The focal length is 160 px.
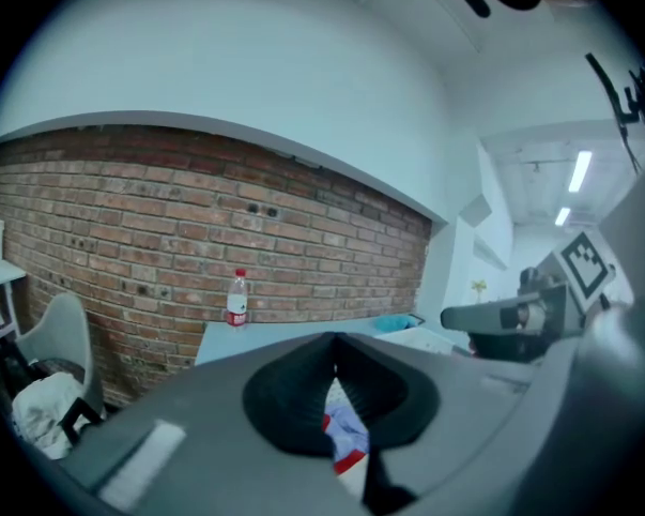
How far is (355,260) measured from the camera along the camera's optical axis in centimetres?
77.5

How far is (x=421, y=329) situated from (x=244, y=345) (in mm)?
514

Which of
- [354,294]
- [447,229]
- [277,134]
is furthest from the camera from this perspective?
[447,229]

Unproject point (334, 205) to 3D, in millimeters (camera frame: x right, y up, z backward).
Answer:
(51, 233, -685)

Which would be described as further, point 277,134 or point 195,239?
point 195,239

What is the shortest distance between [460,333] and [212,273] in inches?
49.54

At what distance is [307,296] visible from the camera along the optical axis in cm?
69.0

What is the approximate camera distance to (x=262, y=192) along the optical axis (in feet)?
1.825

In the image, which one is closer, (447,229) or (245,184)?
(245,184)

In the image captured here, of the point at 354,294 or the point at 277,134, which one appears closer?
the point at 277,134

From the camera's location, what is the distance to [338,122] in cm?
49.3

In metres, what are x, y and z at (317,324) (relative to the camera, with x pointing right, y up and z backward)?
(-0.026, -0.304, -0.705)

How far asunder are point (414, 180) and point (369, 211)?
11.45 inches

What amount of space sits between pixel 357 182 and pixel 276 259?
1.698 feet

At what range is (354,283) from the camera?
2.592 feet

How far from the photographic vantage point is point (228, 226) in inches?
20.65

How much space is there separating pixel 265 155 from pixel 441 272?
3.951 feet

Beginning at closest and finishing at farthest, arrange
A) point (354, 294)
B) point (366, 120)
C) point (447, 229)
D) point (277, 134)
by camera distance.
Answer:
1. point (277, 134)
2. point (366, 120)
3. point (354, 294)
4. point (447, 229)

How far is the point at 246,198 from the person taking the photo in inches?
21.09

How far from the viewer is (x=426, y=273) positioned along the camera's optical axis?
1042 mm

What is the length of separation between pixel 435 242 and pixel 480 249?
1.489 meters

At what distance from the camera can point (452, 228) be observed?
0.884m

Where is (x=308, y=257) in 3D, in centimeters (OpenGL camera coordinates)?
(-5.8, 0.2, -67.0)
